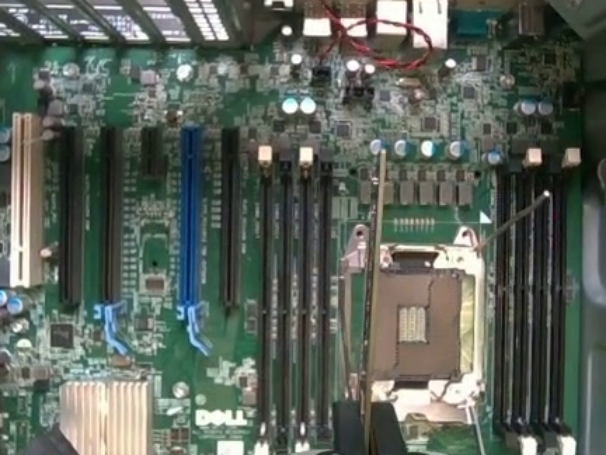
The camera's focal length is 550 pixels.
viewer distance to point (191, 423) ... 29.4 cm
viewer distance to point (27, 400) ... 29.3 cm
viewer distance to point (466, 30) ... 28.1 cm
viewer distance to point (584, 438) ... 29.0 cm
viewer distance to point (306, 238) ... 28.8 cm
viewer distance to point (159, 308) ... 29.3 cm
